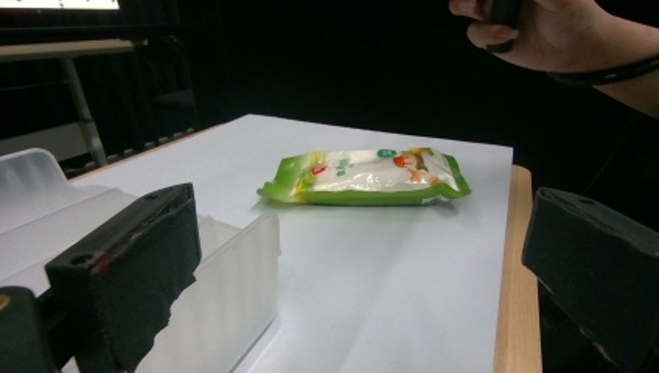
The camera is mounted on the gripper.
> In this image, is the surface at 30,260 over 4 inches away from the camera?
Yep
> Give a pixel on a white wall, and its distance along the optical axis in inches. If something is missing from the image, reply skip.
skip
> Guess how far the surface at 149,283 is from the lens. [inches]
2.8
> Find the bag and give the pixel. If something is missing from the image, reply skip.
366,177
